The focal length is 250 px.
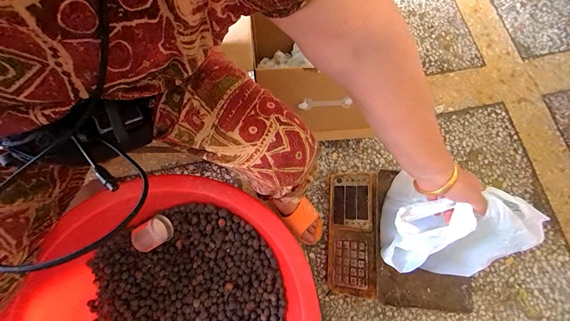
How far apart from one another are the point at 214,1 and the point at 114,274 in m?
0.56

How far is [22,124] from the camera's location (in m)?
0.27

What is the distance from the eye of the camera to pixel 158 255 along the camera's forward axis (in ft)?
1.78

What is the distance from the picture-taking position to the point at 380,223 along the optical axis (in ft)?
2.13

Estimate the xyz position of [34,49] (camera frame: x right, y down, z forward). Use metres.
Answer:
(-0.224, -0.099, 0.225)

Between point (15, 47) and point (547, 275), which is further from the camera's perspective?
point (547, 275)

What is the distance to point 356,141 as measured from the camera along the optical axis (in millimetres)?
825

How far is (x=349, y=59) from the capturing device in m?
0.27

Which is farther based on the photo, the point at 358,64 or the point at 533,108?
the point at 533,108

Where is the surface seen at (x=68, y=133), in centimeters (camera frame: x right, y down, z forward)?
(-25.5, -3.2, 29.7)

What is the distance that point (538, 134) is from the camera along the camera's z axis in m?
0.86

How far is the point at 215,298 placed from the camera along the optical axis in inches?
20.12

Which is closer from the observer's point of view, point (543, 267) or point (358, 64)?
point (358, 64)

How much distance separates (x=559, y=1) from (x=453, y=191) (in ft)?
4.17

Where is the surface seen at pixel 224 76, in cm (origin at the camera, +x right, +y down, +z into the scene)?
(-8.2, -11.4, 33.9)

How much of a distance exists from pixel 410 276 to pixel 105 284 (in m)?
0.69

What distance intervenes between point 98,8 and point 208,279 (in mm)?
487

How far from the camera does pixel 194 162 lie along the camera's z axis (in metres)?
0.79

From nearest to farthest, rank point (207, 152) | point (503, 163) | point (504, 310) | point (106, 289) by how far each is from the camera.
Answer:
point (207, 152) < point (106, 289) < point (504, 310) < point (503, 163)

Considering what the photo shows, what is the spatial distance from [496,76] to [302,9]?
1.04 meters

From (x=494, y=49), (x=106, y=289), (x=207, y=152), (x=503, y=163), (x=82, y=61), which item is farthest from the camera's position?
(x=494, y=49)

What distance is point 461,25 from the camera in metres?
0.96

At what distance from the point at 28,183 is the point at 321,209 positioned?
64.6cm
